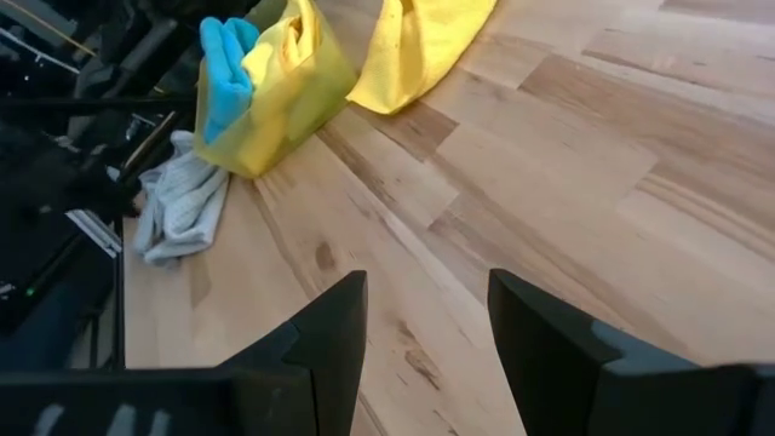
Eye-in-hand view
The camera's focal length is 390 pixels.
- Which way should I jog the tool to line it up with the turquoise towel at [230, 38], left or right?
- Left
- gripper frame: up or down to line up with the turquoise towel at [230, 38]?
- Up
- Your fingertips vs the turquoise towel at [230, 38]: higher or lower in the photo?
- Lower
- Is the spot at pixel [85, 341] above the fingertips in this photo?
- No
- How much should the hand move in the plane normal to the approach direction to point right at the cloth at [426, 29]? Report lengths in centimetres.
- 2 centimetres to the right, 9 centimetres up
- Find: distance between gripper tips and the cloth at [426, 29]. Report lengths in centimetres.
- 31 centimetres
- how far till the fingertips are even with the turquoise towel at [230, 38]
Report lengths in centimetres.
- 39 centimetres
